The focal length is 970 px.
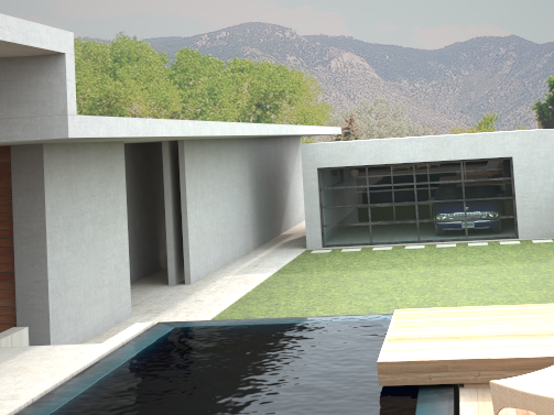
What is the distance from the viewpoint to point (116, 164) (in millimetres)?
16409

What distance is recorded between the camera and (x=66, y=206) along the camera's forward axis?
47.0ft

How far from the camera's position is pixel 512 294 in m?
16.7

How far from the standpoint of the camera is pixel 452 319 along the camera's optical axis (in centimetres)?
1022

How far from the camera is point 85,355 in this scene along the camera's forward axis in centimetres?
1100

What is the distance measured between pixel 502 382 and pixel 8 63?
632 centimetres

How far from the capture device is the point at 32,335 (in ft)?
45.2

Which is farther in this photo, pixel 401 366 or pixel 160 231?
pixel 160 231

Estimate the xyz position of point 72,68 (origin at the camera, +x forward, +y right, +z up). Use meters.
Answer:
(10.71, -2.25, 1.53)

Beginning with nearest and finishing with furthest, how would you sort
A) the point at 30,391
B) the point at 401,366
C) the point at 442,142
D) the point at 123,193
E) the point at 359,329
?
1. the point at 401,366
2. the point at 30,391
3. the point at 359,329
4. the point at 123,193
5. the point at 442,142

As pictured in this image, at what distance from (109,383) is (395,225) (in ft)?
55.8

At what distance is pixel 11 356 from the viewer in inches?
442

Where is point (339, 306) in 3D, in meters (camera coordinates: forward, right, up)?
(16.68, 1.06, -1.63)

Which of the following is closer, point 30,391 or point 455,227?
point 30,391

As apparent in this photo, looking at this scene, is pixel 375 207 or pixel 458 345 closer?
pixel 458 345

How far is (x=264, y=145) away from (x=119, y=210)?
42.0ft

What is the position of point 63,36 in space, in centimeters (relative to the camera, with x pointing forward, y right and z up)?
(1049, -231, 184)

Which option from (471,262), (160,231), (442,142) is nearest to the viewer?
(471,262)

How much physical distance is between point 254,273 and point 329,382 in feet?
41.7

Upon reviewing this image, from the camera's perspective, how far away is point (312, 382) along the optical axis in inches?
358

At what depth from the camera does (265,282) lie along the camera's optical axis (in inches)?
801

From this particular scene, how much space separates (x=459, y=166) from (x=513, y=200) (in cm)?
163

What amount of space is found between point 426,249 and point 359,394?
1619cm
